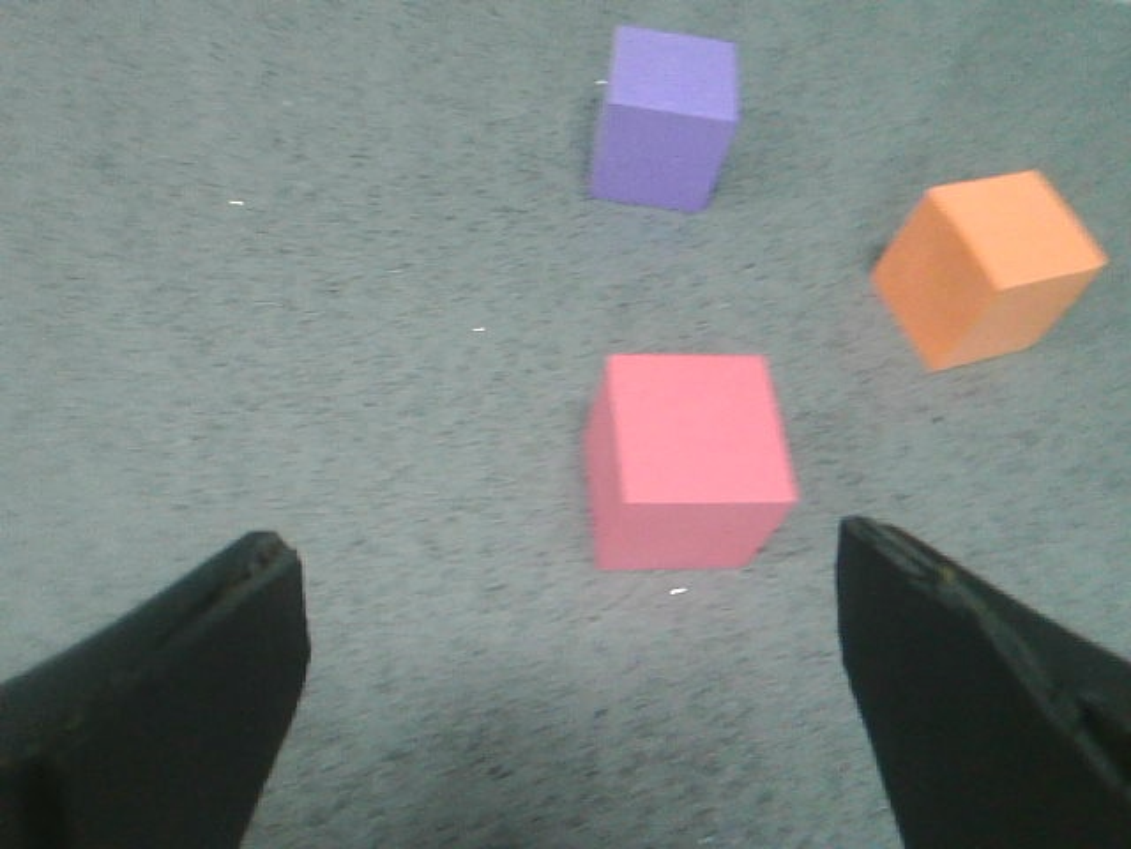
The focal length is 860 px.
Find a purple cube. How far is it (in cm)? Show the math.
Pixel: (668, 114)
Opposite edges: (603, 110), (734, 131)
Size in the image = √((734 − 603)² + (131 − 110)²) = 133 px
Real size ≈ 6.2 cm
Depth = focal length × real size ÷ size in the image = 860 × 6.2 ÷ 133 = 40.1 cm
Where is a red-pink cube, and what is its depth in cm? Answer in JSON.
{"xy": [693, 485], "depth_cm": 29.1}
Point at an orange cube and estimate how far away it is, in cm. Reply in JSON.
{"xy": [992, 257], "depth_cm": 37.0}
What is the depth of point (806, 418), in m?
0.387
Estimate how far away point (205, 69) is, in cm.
46.1
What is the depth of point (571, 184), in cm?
44.8
